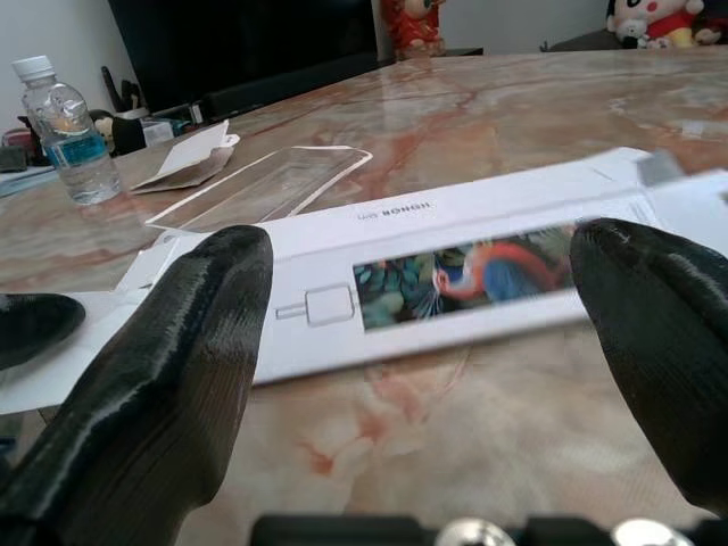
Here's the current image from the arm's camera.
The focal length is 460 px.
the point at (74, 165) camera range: 42.3 cm.
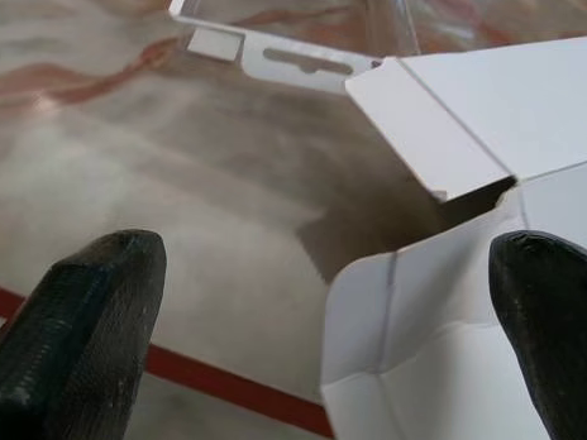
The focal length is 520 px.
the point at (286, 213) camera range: 15.7 cm.
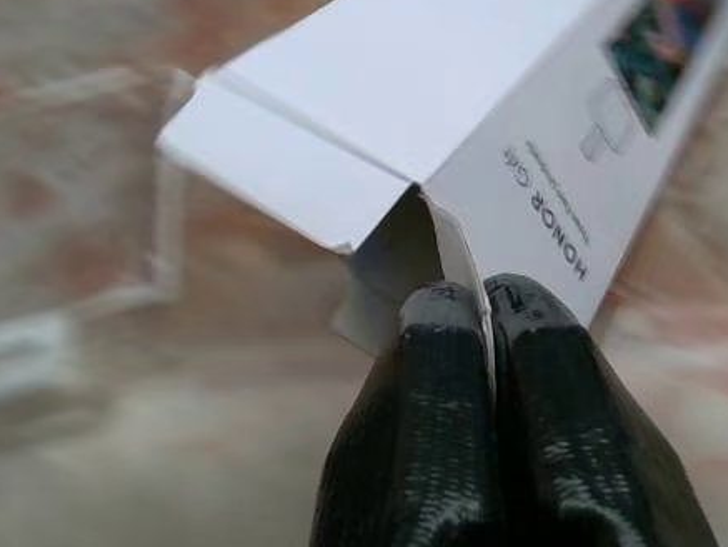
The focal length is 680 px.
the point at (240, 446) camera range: 18.3 cm.
